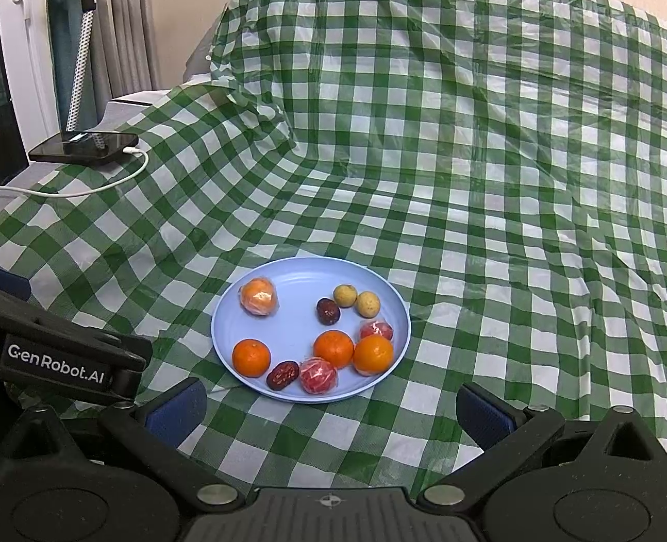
<question>How far is the surface at (337,304) away from the black phone located at (84,148)?
Options: 8 inches | 14 inches</question>
<answer>14 inches</answer>
<question>Along the viewing direction, how far away is the light blue plate located at (294,272)?
Options: 82 inches | 38 inches | 18 inches | 8 inches</question>
<answer>18 inches</answer>
<question>Say how far the light blue plate located at (294,272) is from the surface at (243,338).
Options: 1 inch | 3 inches | 2 inches | 4 inches</question>
<answer>4 inches</answer>
<question>Depth of the surface at (632,290) from the viewer?
Options: 8 inches | 80 inches | 37 inches | 17 inches</question>
<answer>17 inches</answer>
<question>Estimate, in the real 3D scene, the distance from the surface at (616,239) to the surface at (632,290). (in inches)</question>
<answer>5 inches</answer>
<question>How far is the surface at (592,178) located from the surface at (115,457)?
Options: 48 inches | 29 inches</question>
<answer>29 inches</answer>
<question>Say whether the surface at (592,178) sits closer to the lens than the black phone located at (84,148) does.
Options: Yes | No</question>
<answer>No</answer>
<question>Which is closer to the camera if you compare the surface at (505,336) and the surface at (616,239)?
Options: the surface at (505,336) | the surface at (616,239)</question>
<answer>the surface at (505,336)</answer>
